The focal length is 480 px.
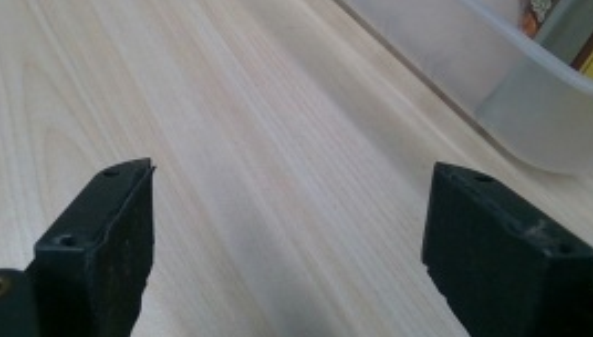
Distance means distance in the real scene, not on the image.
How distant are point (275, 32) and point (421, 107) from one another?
67 millimetres

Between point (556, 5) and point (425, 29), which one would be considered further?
point (425, 29)

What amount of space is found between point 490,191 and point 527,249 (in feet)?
0.05

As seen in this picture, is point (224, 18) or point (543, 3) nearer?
point (543, 3)

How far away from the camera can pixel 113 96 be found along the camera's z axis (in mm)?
185

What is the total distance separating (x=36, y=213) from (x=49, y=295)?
112 mm

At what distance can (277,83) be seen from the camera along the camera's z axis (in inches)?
7.34

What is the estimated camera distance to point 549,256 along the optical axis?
7.0 centimetres

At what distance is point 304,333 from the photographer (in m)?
0.14

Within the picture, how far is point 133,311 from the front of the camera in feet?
0.27

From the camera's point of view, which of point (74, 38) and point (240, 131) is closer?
point (240, 131)

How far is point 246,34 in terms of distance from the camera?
0.654 feet

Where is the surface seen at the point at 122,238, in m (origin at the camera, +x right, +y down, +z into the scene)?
(-0.028, 0.011, 0.075)

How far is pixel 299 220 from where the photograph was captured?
159 millimetres

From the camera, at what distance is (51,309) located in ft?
0.21

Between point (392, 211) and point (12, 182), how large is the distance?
0.14 metres

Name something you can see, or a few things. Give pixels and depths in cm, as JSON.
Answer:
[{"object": "tub", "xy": [459, 34], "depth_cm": 14.6}]

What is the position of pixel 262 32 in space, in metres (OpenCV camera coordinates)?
(-0.015, -0.057, 0.200)
